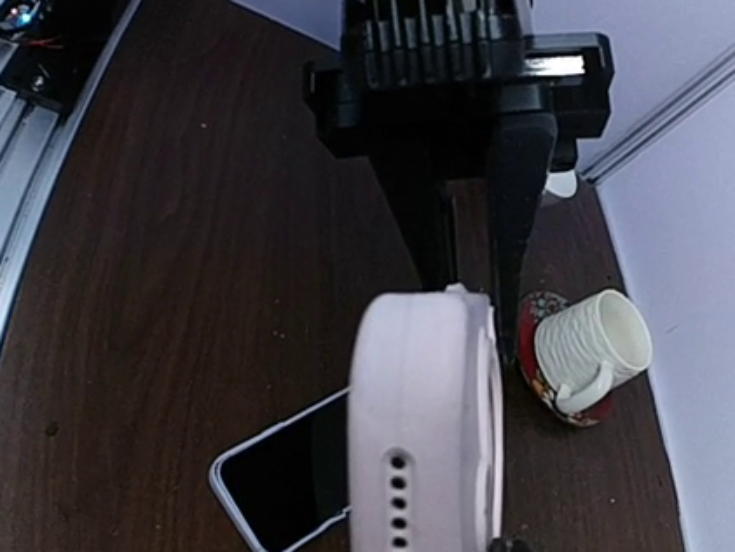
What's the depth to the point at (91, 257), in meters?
0.386
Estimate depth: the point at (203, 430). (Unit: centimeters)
37.4
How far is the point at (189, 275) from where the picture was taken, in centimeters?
42.4
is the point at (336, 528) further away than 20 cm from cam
Yes
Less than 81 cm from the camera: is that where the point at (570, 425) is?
Yes
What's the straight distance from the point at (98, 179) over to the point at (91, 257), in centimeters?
6.8
